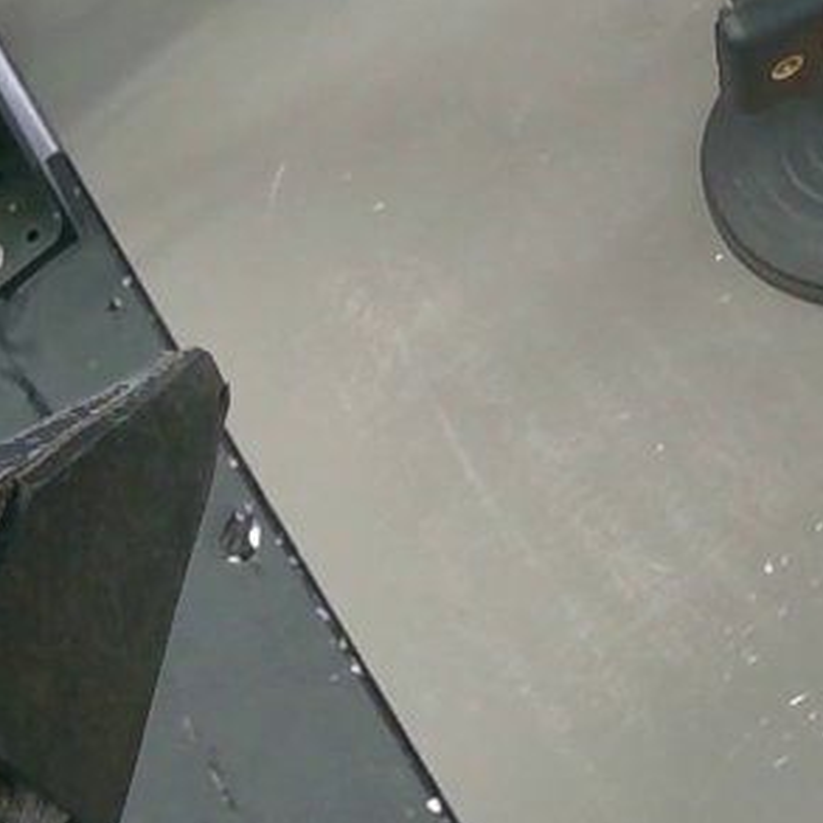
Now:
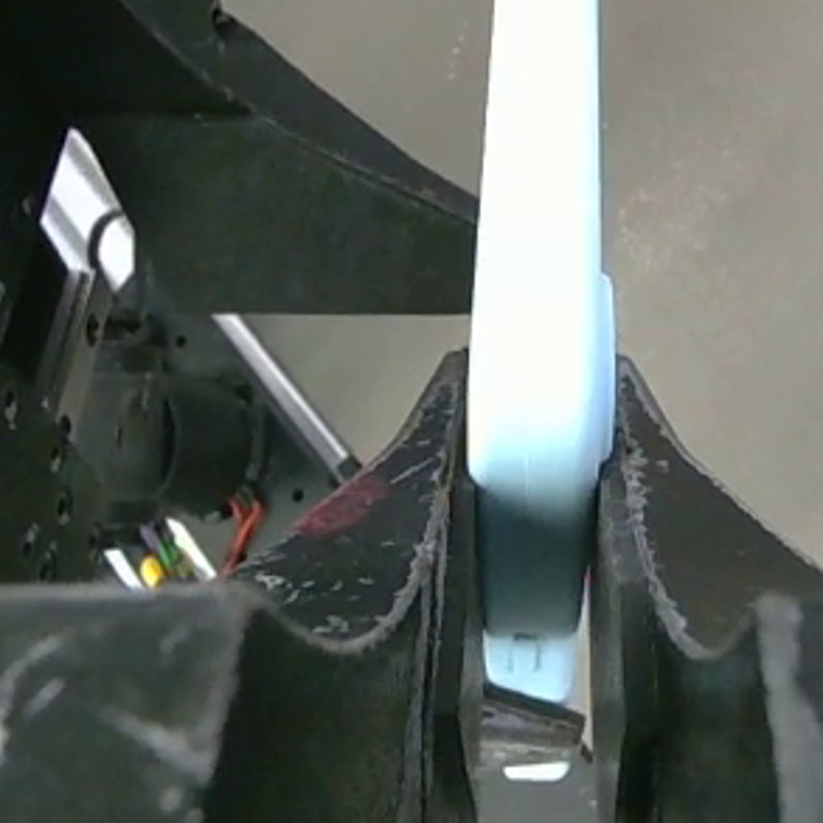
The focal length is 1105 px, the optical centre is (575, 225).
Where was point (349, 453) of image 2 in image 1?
[60, 149]
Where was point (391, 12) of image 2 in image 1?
out of view
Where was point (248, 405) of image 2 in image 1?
out of view
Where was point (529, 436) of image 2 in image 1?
moved
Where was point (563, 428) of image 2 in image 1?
moved
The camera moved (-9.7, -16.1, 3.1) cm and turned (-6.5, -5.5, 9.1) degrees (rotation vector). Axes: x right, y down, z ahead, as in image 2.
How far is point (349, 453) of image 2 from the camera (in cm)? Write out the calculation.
Match in image 1: (60, 149)
Lens distortion: small
Without the rotation = (60, 149) rotated by (6.5, 5.5, -9.1) degrees = (164, 100)
Shift in y = 100 - 453 = -353 px
Pixels from centre = 100 - 225 = -125 px
Depth = (focal length × move down - pixels from centre × move ahead) / shift = (1105 × (-16.1) - (-125) × 3.1) / (-353) = (-17790.5 - (-387.5)) / (-353) = -17403 / (-353) = 49.3 cm
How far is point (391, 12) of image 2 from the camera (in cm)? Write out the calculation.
Match in image 1: out of view, so can't triangulate
Depth ≈ 52.7 cm
